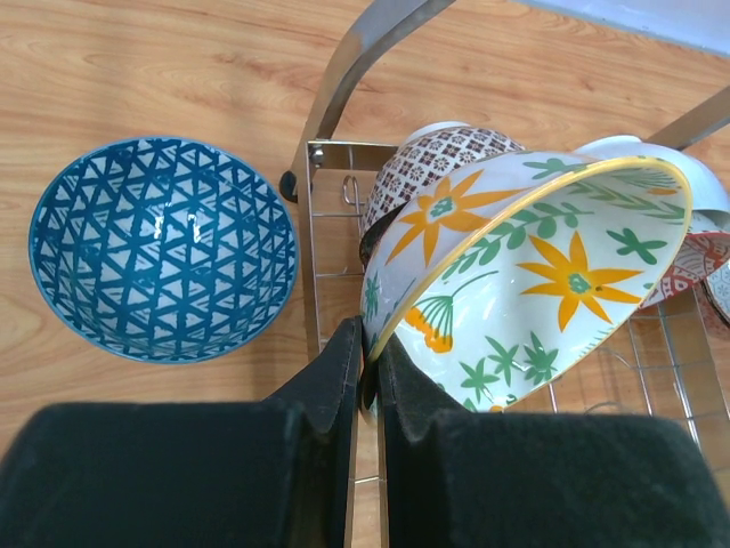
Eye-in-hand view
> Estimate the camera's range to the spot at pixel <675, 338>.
331 millimetres.
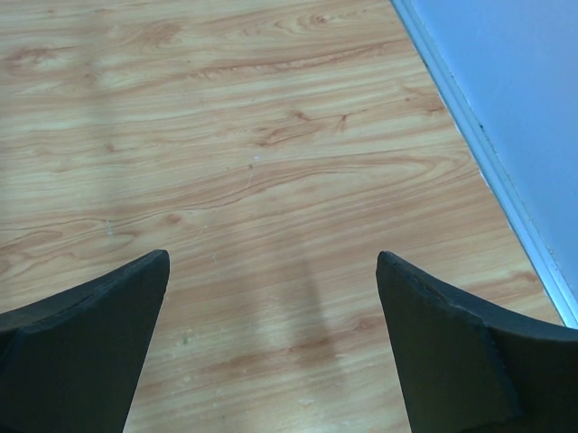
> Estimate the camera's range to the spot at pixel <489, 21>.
325 millimetres.
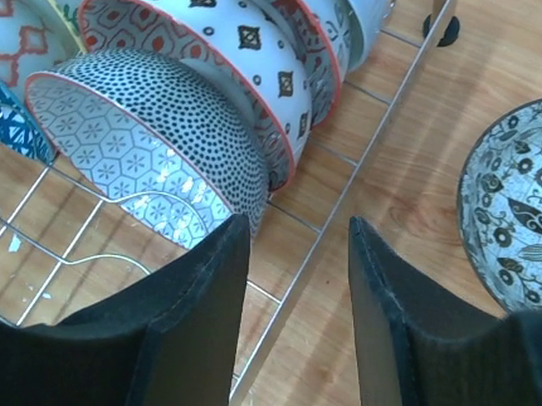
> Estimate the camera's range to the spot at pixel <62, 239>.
324 millimetres.
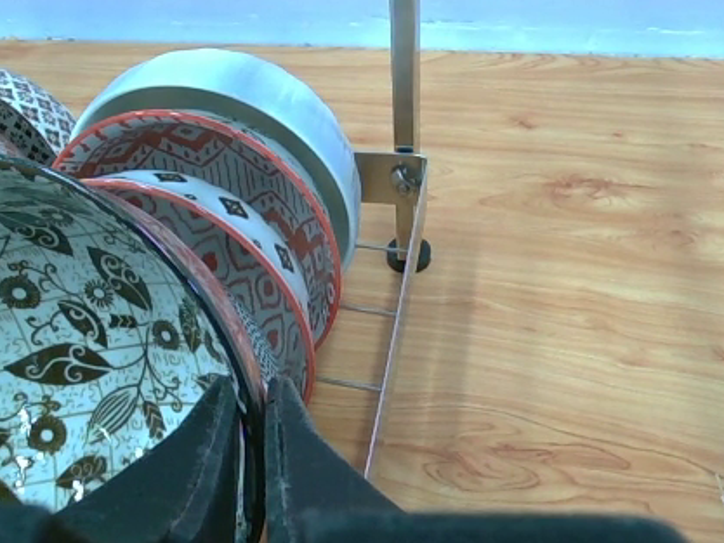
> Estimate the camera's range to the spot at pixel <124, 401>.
174 millimetres.
